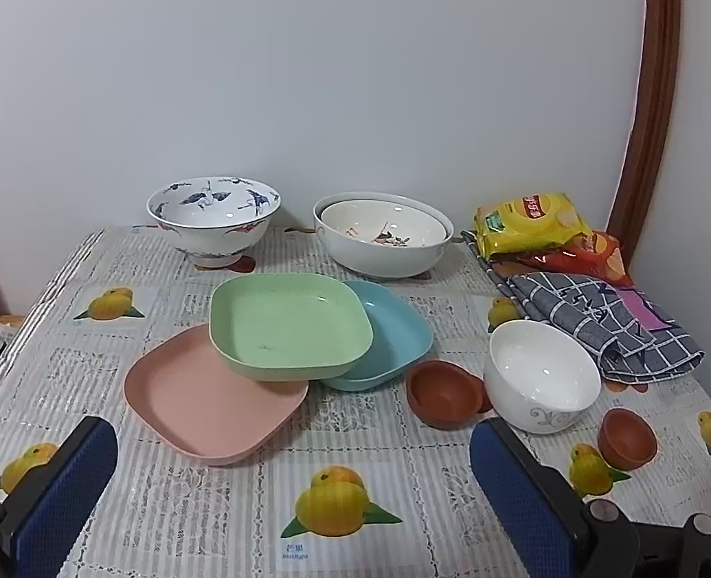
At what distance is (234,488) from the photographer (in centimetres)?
28.3

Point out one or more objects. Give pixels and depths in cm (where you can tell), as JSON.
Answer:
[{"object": "green plate", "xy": [288, 328], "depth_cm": 39.8}, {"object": "blue plate", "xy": [393, 339], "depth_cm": 44.9}, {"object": "plain white bowl", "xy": [540, 371], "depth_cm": 40.9}, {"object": "large white bowl", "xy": [382, 236]}, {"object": "blue-patterned bowl", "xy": [212, 217]}, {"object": "pink plate", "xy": [205, 406], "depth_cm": 34.1}]

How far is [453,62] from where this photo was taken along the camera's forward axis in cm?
58.1

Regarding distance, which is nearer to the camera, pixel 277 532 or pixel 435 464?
pixel 277 532

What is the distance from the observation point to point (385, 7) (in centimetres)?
52.2

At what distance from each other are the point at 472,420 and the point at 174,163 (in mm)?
543

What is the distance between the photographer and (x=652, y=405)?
1.355 feet

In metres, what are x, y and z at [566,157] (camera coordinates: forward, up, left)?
(0.691, 0.241, -0.398)

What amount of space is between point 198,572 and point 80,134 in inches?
24.60

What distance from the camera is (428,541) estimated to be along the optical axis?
0.265 meters

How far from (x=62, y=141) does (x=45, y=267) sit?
0.243 m

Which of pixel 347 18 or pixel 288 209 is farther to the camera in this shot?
pixel 288 209

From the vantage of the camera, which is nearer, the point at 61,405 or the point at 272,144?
the point at 61,405

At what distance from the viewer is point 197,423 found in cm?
32.4

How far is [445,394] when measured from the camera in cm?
38.7

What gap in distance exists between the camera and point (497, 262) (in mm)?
636

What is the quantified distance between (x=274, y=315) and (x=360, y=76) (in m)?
0.390

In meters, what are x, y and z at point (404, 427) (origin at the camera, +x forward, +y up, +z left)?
(0.358, -0.121, -0.046)
